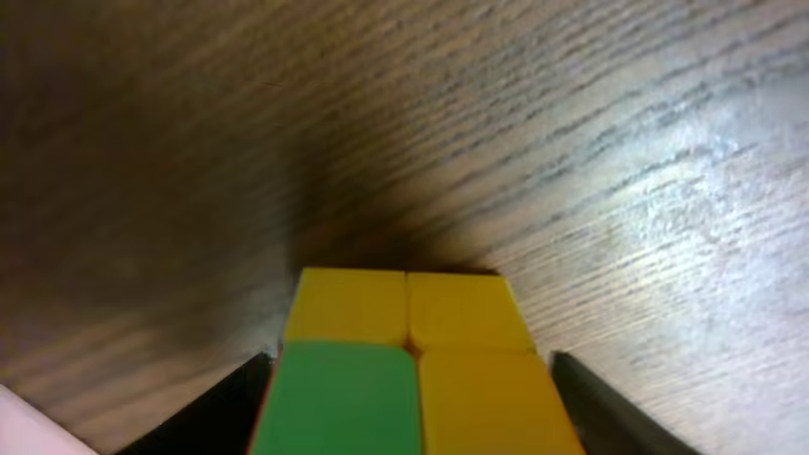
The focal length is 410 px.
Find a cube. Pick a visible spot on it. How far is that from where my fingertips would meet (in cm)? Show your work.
Where the fingertips would meet: pixel (399, 376), depth ≈ 9.5 cm
Cube: pixel (349, 309), depth ≈ 8.3 cm
Ahead = object depth − fingertip depth = 8.3 − 9.5 = -1.2 cm
Right of the fingertips ≈ -1.0 cm
Down from the fingertips ≈ -1.8 cm
Straight-line distance = √(ahead² + right² + down²) = √((-1.2)² + (-1.0)² + (-1.8)²) = 2.4 cm
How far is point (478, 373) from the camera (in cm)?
7.1
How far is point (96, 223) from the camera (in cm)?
9.2
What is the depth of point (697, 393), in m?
0.123
